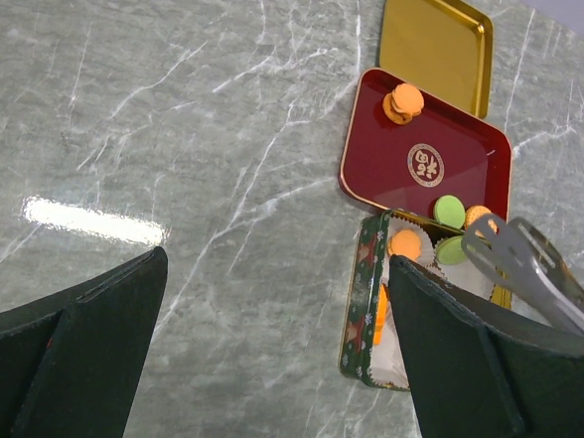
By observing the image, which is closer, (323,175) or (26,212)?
(26,212)

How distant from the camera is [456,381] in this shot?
0.287ft

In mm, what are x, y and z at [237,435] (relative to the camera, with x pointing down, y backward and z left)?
(193, -346, 48)

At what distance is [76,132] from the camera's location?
0.342 metres

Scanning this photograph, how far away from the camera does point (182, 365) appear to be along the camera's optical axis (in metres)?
0.339

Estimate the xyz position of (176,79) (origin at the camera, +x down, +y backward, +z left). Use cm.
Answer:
(-13.9, -38.4, 11.5)

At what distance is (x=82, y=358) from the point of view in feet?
0.301

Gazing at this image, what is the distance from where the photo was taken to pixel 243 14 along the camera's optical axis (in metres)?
0.426

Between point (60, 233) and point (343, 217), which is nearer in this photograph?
point (60, 233)

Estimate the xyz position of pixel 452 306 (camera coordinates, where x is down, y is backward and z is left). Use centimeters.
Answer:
(2.1, -9.3, -3.8)

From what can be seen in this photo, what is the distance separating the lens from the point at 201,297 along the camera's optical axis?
35.6 centimetres

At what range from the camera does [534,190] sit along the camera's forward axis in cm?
54.8

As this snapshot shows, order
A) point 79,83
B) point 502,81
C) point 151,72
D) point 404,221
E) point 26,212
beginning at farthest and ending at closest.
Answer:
point 502,81, point 404,221, point 151,72, point 79,83, point 26,212

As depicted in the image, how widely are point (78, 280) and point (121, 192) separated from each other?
0.273 feet

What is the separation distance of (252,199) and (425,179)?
220 millimetres

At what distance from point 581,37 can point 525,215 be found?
38.2 cm

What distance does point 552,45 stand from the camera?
2.064 feet

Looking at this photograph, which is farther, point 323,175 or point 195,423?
point 323,175

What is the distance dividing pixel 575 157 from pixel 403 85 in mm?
345

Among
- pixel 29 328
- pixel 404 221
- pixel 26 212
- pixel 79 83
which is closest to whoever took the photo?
pixel 29 328

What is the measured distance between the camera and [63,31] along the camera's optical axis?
1.157ft

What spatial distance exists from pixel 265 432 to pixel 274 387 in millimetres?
39

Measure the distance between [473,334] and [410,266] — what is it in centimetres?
4.7
